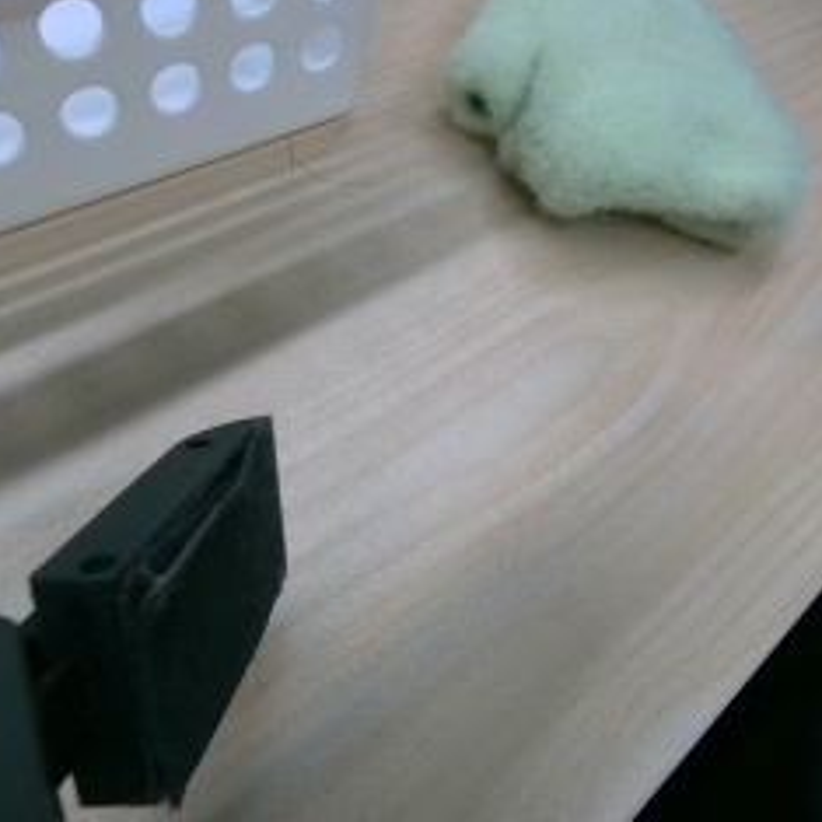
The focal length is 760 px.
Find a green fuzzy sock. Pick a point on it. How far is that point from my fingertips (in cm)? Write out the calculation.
Where the fingertips would meet: pixel (572, 453), depth ≈ 11.4 cm
Green fuzzy sock: pixel (603, 78), depth ≈ 16.3 cm
Forward = object depth - fingertip depth = 16.3 - 11.4 = 4.9 cm
Right of the fingertips ≈ 1.1 cm
Down from the fingertips ≈ -7.7 cm
Straight-line distance = √(forward² + right² + down²) = √(4.9² + 1.1² + (-7.7)²) = 9.2 cm
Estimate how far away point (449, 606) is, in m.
0.120
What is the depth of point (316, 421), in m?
0.130
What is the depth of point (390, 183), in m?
0.163
